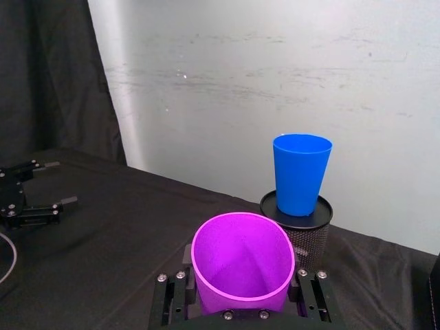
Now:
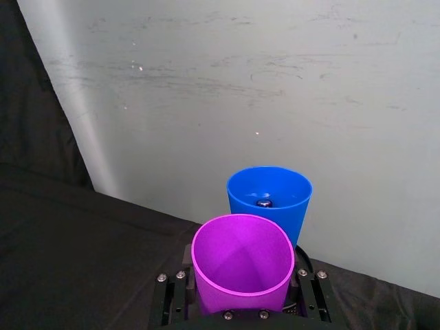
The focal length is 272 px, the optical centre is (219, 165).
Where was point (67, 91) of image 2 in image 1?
[116, 94]
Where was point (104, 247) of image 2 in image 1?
[160, 208]
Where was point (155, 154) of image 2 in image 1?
[188, 152]
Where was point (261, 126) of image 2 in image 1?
[287, 128]
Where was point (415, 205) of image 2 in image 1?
[422, 202]
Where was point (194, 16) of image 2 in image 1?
[235, 34]
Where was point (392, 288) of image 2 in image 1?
[393, 245]
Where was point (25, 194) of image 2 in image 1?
[89, 171]
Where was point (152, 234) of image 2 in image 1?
[198, 201]
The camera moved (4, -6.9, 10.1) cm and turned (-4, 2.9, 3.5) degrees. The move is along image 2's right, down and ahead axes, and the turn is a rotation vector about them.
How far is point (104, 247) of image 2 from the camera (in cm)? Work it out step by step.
In image 1: (160, 208)
Lens distortion: small
With the camera's turn undone = (160, 208) rotated by (4, -2.9, -3.5) degrees = (148, 193)
Disparity in y = 193 - 247 = -54 px
Pixels from centre = 193 - 165 = 28 px
Depth = (focal length * move down - pixels from centre * move ahead) / disparity = (272 * (-6.9) - 28 * 10.1) / (-54) = (-1876.8 - 282.8) / (-54) = -2159.6 / (-54) = 40.0 cm
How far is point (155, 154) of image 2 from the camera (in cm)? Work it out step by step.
In image 1: (188, 152)
Lens distortion: small
With the camera's turn undone = (188, 152) rotated by (4, -2.9, -3.5) degrees = (172, 135)
Disparity in y = 135 - 154 = -19 px
Pixels from centre = 135 - 165 = -30 px
Depth = (focal length * move down - pixels from centre * move ahead) / disparity = (272 * (-6.9) - (-30) * 10.1) / (-19) = (-1876.8 - (-303)) / (-19) = -1573.8 / (-19) = 82.8 cm
